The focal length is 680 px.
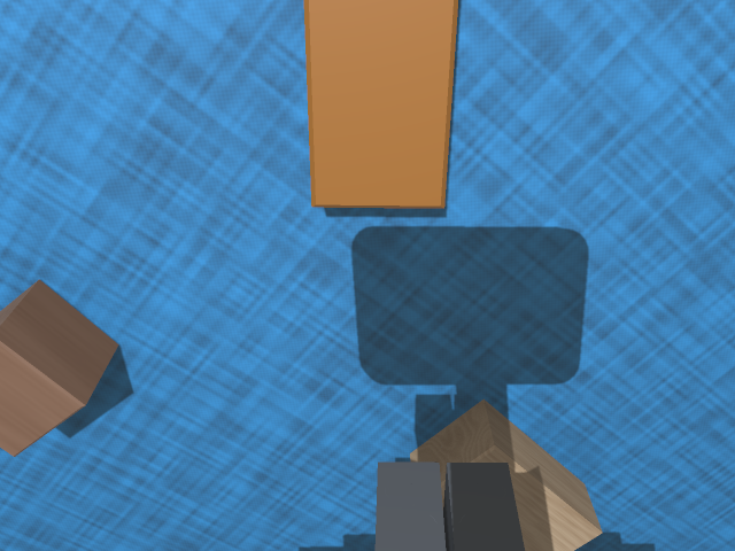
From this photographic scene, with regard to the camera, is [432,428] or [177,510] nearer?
[432,428]

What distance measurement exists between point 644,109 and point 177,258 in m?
0.153

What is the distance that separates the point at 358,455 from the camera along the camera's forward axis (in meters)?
0.267

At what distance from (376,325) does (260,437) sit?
0.222 ft

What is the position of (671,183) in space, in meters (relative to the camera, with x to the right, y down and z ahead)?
(0.097, -0.029, 0.211)

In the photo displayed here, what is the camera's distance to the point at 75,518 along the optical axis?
0.927 ft

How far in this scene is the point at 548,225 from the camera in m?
0.218

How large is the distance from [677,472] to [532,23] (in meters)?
0.192

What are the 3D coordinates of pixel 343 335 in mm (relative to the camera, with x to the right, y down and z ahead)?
(-8, 21, 239)

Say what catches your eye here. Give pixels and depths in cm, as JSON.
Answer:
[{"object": "block", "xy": [533, 472], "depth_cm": 24.1}, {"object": "cube", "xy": [24, 370], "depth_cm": 20.4}]

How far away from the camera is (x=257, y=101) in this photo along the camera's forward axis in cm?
19.9

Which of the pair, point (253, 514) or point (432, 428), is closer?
point (432, 428)

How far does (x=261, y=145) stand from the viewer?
0.673 ft

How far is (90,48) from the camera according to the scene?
19.2 cm

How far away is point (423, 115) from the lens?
0.177 metres

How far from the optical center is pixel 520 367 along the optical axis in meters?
0.246

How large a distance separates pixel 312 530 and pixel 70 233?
6.14 inches
